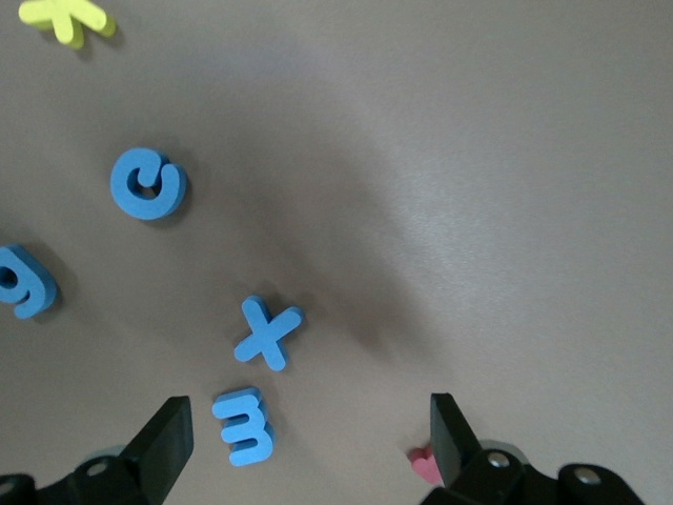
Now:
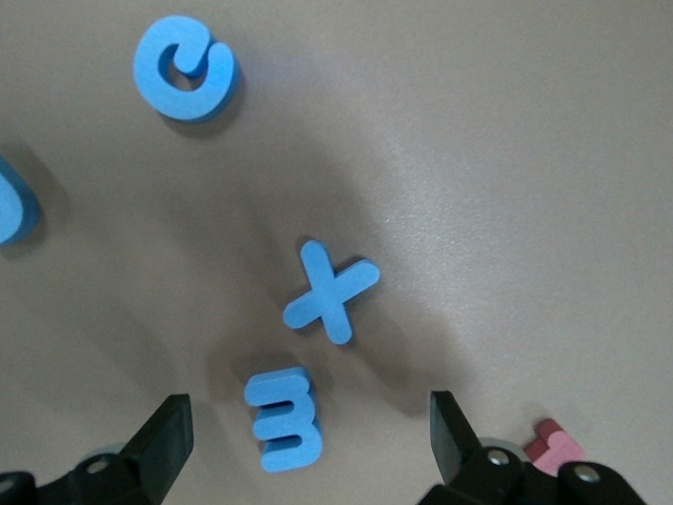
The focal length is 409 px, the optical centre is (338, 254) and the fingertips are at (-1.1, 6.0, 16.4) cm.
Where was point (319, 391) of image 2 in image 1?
[269, 404]
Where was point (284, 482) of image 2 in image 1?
[248, 473]
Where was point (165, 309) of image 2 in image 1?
[150, 353]
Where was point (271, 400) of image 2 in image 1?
[232, 413]
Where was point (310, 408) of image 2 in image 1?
[261, 418]
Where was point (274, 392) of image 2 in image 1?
[234, 408]
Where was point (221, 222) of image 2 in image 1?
[185, 288]
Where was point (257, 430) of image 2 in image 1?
[224, 436]
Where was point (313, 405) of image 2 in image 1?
[263, 416]
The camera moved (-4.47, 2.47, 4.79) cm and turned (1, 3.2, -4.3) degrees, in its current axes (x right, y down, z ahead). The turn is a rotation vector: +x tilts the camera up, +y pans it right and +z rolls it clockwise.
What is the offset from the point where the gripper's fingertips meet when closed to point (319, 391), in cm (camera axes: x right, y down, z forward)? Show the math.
Same point in image 1: (269, 404)
Lens distortion: small
Corrected for the turn = (269, 404) rotated by (-1, -3.2, 4.3) degrees = (233, 407)
Shift in x = 233 - 319 = -86 px
Pixels from centre = 233 - 338 = -105 px
Depth = (focal length × move right - pixels from centre × move ahead) / shift = (409 × (-4.47) - (-105) × 4.79) / (-86) = (-1828.23 - (-502.95)) / (-86) = -1325.28 / (-86) = 15.4 cm
Right of the camera = (x - centre x) × depth / focal length = (319 - 338) × 15.4 / 409 = -0.7 cm
Down from the camera = (y - centre y) × depth / focal length = (391 - 254) × 15.4 / 409 = 5.2 cm
Offset = (right, down, depth) - fingertips = (-0.7, 5.2, 15.4) - (-1.1, 6.0, 16.4) = (0.4, -0.8, -1.0) cm
Is that point where the fingertips would close? yes
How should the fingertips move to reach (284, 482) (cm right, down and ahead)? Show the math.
Same point in image 1: (248, 473)
Lens distortion: small
Corrected for the turn = (248, 473) rotated by (-1, -3.2, 4.3) degrees = (206, 477)
Shift in x = 206 - 284 = -78 px
Pixels from centre = 206 - 338 = -132 px
Depth = (focal length × move right - pixels from centre × move ahead) / shift = (409 × (-4.47) - (-132) × 4.79) / (-78) = (-1828.23 - (-632.28)) / (-78) = -1195.95 / (-78) = 15.3 cm
Right of the camera = (x - centre x) × depth / focal length = (284 - 338) × 15.3 / 409 = -2.0 cm
Down from the camera = (y - centre y) × depth / focal length = (482 - 254) × 15.3 / 409 = 8.5 cm
Offset = (right, down, depth) - fingertips = (-2.0, 8.5, 15.3) - (-1.1, 6.0, 16.4) = (-0.9, 2.5, -1.1) cm
Is that point where the fingertips would close? no
